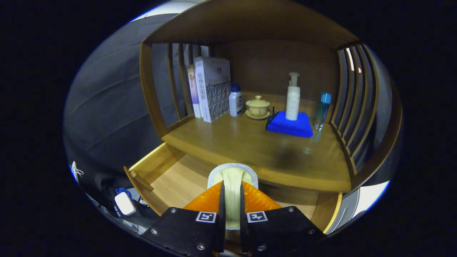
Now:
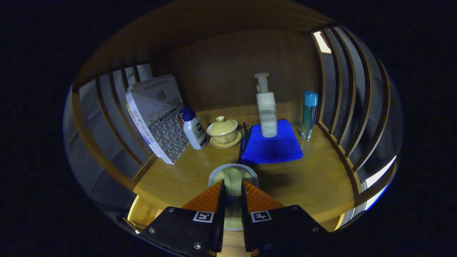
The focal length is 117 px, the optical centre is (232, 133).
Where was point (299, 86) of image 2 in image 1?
[320, 89]
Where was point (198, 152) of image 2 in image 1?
[232, 119]
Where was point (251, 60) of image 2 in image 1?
[289, 63]
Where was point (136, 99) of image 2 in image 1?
[204, 65]
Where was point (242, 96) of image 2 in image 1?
[276, 87]
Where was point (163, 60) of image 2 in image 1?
[222, 47]
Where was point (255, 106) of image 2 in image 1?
[284, 95]
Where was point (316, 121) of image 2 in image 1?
[329, 121]
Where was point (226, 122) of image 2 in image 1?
[261, 101]
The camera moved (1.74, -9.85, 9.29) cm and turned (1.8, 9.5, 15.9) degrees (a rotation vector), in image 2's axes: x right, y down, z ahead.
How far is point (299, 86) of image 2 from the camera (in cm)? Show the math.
Match in image 1: (320, 89)
Lens distortion: too large to triangulate
Depth by eye: about 27.5 cm
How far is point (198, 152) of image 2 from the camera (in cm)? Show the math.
Match in image 1: (232, 119)
Lens distortion: too large to triangulate
Depth by eye: about 32.2 cm
